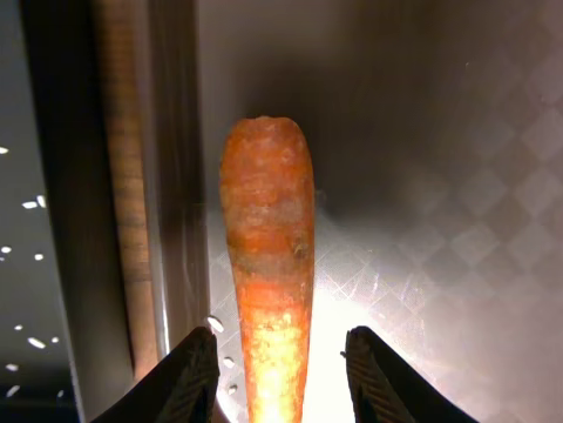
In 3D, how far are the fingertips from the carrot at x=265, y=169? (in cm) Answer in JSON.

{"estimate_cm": 4.5}

